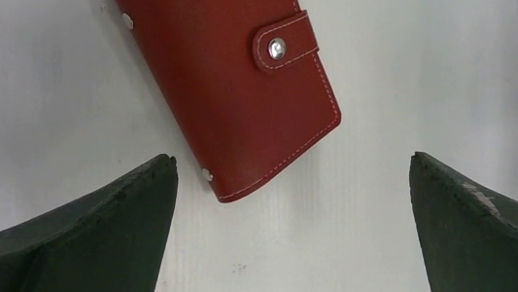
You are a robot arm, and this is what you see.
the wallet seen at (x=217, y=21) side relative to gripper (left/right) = Left
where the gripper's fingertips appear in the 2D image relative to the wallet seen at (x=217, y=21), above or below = Below
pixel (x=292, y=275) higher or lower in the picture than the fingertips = Lower
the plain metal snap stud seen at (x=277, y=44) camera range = 8 in
